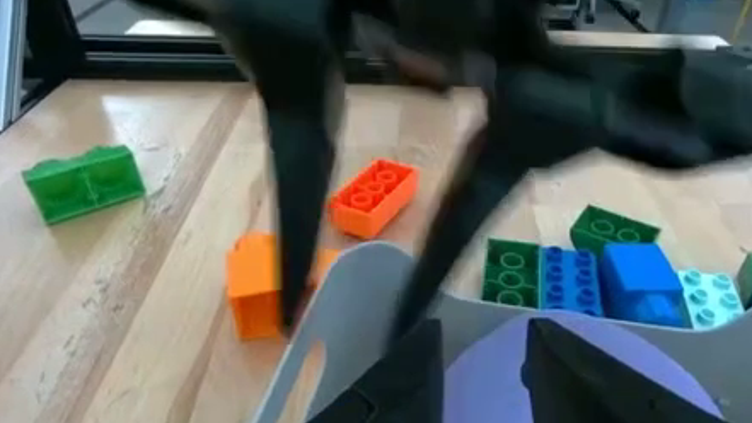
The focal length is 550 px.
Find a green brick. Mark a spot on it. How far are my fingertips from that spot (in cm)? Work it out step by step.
Where the fingertips would meet: at (482, 339), depth: about 10.9 cm
Green brick: at (75, 185), depth: about 35.3 cm
Ahead = object depth - fingertip depth = 35.3 - 10.9 = 24.4 cm
Right of the fingertips: about -23.8 cm
Down from the fingertips: about -5.7 cm
Straight-line distance = sqrt(ahead^2 + right^2 + down^2) = sqrt(24.4^2 + (-23.8)^2 + (-5.7)^2) = 34.6 cm
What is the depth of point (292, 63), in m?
0.126
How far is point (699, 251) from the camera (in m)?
0.357
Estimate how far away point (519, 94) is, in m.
0.126
